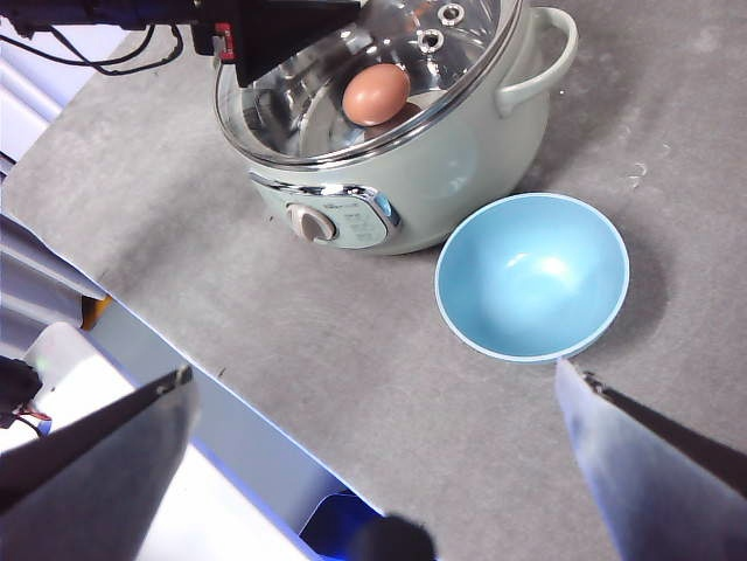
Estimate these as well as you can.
The gap from the gripper tips to the lid is around 38.0 centimetres.
Relative to the jaws and in their own frame, the steamer is 4.2 centimetres right, 0.9 centimetres up and 23.4 centimetres forward.
Distance from the claw tips to the egg is estimated at 33.2 centimetres.
